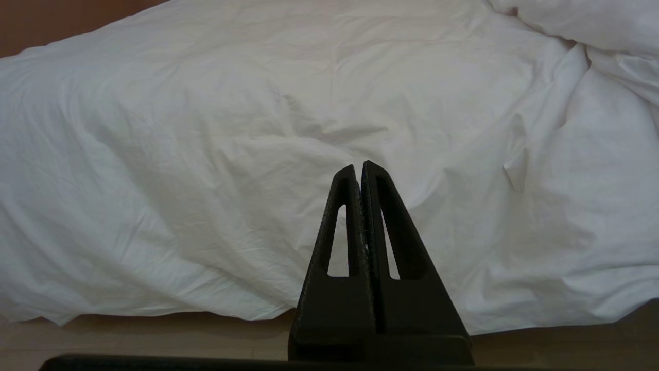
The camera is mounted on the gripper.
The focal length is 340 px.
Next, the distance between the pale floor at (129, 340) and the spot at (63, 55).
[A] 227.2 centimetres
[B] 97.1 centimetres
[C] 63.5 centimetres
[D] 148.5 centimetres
C
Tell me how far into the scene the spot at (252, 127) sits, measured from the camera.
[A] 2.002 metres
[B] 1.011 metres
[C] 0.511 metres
C
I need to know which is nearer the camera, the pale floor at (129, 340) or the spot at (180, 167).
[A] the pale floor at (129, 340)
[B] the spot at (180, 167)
B
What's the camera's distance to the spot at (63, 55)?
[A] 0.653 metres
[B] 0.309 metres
A
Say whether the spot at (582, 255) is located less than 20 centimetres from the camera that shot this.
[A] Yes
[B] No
B
